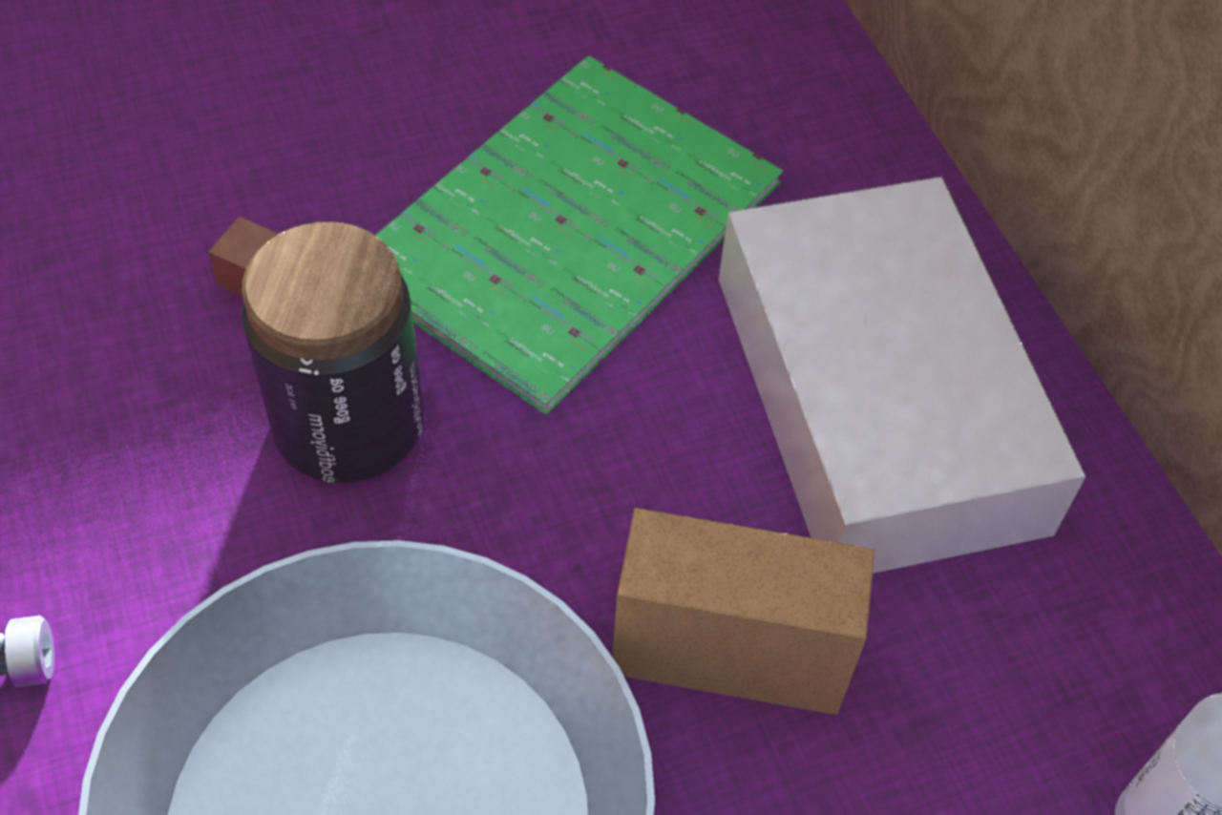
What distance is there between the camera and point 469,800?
0.703 m

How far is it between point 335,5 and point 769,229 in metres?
0.347

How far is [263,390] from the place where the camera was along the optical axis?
2.475ft

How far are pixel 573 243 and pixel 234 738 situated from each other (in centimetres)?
32.7

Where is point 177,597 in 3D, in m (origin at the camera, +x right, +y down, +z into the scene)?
(-0.209, 0.092, 0.758)

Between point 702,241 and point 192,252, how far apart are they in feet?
0.935

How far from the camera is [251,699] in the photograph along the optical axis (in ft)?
2.382

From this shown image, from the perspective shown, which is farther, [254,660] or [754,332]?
[754,332]

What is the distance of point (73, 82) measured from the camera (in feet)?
3.113

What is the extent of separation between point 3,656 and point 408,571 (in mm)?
186

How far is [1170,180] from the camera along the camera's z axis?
2.431 feet

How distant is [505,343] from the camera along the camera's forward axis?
0.837 metres

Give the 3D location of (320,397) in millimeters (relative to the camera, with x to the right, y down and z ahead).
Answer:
(-134, -5, 727)

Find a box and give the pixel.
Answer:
[741, 611]

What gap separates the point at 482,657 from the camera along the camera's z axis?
0.742m

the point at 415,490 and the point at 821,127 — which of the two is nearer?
the point at 415,490

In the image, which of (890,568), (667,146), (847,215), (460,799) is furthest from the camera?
(667,146)

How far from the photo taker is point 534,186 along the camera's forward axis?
900 mm

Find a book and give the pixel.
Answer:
(569,229)
